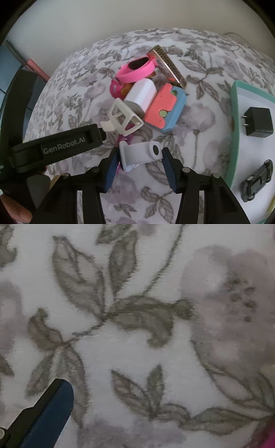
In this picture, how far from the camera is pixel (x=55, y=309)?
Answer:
14.1 cm.
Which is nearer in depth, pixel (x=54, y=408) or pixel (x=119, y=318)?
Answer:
Pixel (x=54, y=408).
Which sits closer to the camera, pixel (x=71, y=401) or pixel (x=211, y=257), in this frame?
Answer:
Pixel (x=71, y=401).
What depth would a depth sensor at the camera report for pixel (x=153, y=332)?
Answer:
13.5 cm.
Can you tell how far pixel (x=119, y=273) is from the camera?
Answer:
13.9 cm.
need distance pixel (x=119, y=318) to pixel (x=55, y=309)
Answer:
3.9 cm.
